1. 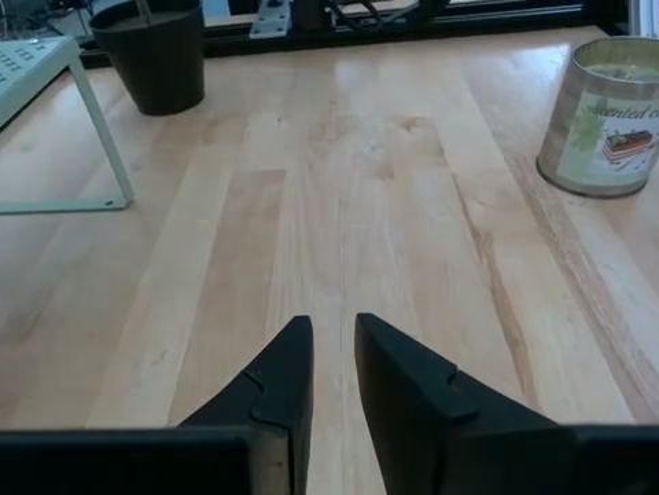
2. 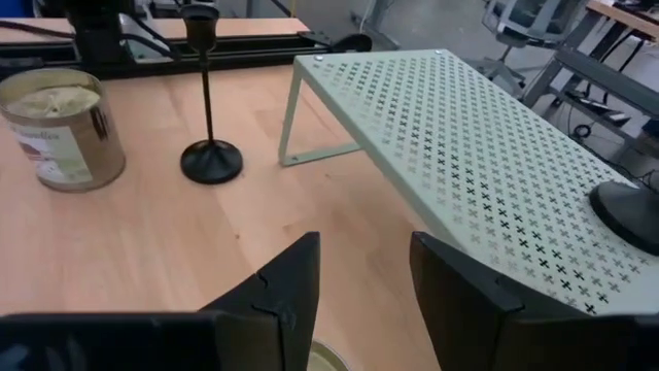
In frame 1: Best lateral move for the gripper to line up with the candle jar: right.
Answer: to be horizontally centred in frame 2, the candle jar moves right.
